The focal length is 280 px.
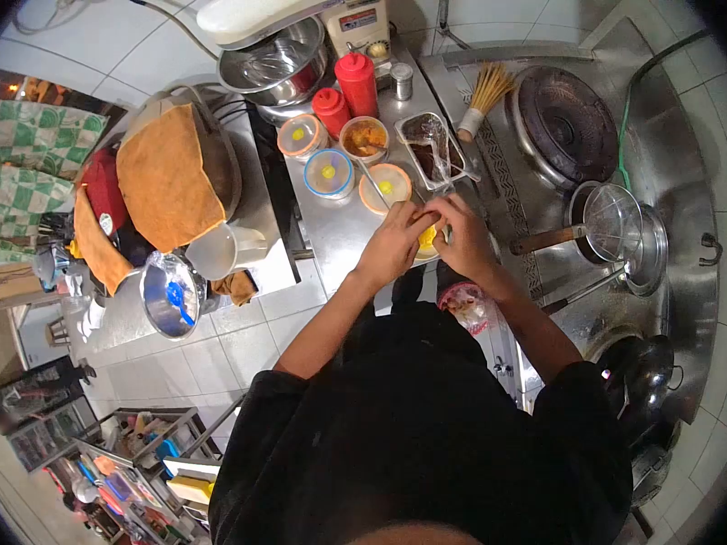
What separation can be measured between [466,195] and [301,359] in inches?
19.24

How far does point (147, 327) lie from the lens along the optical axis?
2.294 feet

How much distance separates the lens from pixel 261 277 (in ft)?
2.125

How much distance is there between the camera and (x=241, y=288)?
629 mm

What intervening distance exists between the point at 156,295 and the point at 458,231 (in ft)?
2.520

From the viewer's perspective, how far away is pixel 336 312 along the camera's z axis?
1.407 feet

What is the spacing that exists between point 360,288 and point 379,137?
34.6 centimetres

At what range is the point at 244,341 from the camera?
1.507 m

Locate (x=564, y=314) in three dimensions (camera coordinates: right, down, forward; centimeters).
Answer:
(59.6, 12.4, 66.6)

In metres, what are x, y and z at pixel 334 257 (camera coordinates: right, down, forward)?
(-0.064, -0.033, 0.629)

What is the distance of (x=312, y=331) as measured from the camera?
16.57 inches

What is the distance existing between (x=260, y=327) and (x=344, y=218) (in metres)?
1.122

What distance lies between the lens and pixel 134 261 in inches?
22.29

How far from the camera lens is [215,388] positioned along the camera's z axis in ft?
5.112

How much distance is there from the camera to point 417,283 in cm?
137.3

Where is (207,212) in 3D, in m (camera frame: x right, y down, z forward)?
(-0.295, -0.115, 0.461)
